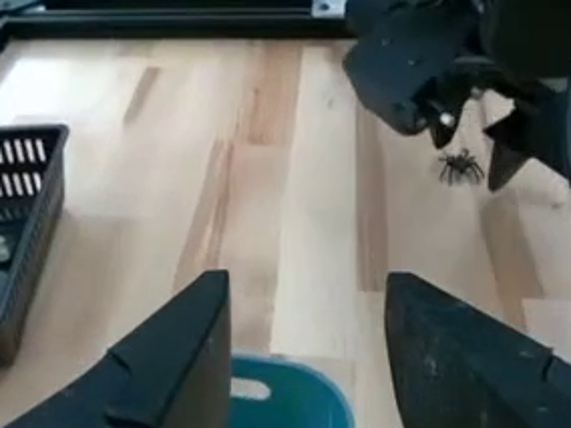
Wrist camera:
Prompt: What's the camera's distance to pixel column 304, row 420?
a: 27.1 cm
b: 50.9 cm
Response: a

Prompt: Looking at this photo, is pixel column 557, row 13 or pixel column 543, row 149 farther from where the picture was taken?
a: pixel column 543, row 149
b: pixel column 557, row 13
Response: a

Prompt: Pixel column 485, row 378 vs pixel column 421, row 129: is the first one farther from the camera?
a: Yes
b: No
Response: b

